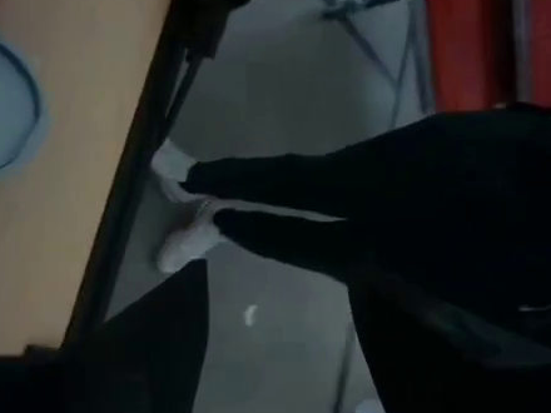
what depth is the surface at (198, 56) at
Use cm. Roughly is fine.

25

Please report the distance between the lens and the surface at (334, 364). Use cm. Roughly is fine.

185

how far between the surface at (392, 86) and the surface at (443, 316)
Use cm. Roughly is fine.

230

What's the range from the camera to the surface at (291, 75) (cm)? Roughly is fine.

157

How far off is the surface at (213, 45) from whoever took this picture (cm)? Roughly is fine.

26

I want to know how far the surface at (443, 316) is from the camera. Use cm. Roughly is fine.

7

